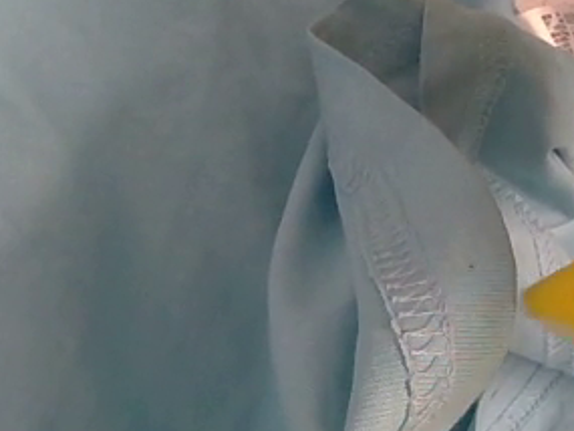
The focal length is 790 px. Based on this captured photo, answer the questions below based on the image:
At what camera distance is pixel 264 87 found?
0.225 m

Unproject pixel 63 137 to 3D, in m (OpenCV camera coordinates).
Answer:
(-0.054, -0.019, 0.196)

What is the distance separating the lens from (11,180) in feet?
0.612

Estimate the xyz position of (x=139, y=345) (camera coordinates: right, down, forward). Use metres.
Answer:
(-0.034, 0.030, 0.186)

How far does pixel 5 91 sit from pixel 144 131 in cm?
3.4

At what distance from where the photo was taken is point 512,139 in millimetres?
180

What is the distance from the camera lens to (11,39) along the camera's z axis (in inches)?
7.83

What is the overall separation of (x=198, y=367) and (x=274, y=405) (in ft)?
0.071

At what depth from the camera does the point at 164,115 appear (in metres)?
0.209

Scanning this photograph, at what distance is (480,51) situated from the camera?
17.9 centimetres

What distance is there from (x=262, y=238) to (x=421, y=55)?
6.3 centimetres

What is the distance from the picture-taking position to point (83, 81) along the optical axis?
0.203 m

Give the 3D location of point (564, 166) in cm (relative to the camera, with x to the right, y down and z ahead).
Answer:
(6.5, -1.2, 18.3)

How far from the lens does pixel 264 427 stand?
191mm

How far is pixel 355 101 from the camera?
0.142 metres
